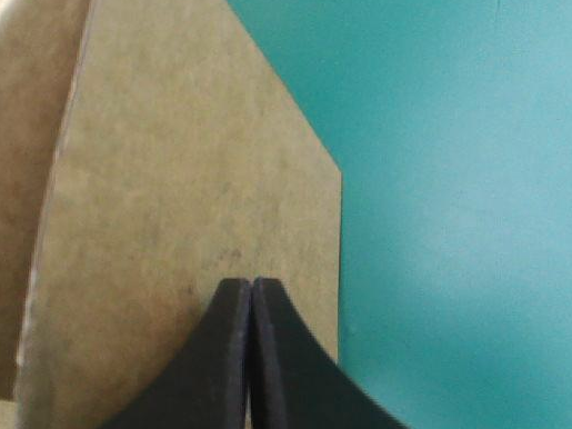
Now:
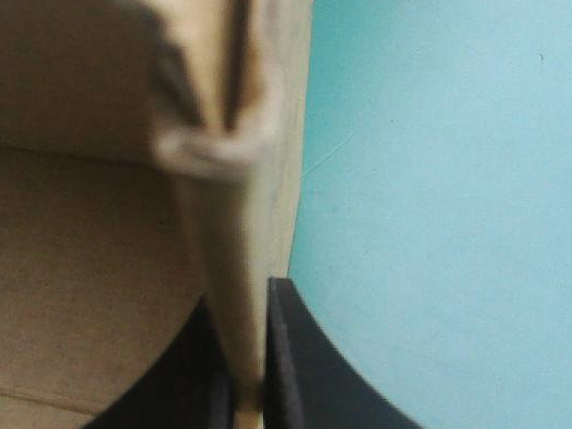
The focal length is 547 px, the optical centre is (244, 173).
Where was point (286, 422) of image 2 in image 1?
on the gripper
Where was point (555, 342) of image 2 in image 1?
[456, 267]
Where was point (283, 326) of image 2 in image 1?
on the gripper
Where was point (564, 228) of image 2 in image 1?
[484, 166]
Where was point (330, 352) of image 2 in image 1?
on the gripper
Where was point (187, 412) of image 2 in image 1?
on the gripper
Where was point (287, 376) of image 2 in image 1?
on the gripper
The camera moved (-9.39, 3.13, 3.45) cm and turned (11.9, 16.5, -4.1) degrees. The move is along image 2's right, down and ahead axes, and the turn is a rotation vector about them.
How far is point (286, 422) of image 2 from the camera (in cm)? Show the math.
Match in image 1: it moves with the camera, so can't triangulate
Depth by eye ≈ 7.1 cm
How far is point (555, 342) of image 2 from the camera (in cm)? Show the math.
Match in image 1: (456, 267)
Lens distortion: small
Without the rotation = (456, 267) rotated by (-11.9, -16.5, 4.1) degrees = (285, 390)
Parallax in x = 285 - 555 = -270 px
Pixels from centre = 285 - 244 = 41 px
Depth = (focal length · move right - pixels from centre · move ahead) / parallax = (547 · (-9.39) - 41 · 3.45) / (-270) = (-5136.33 - 141.45) / (-270) = -5277.78 / (-270) = 19.5 cm
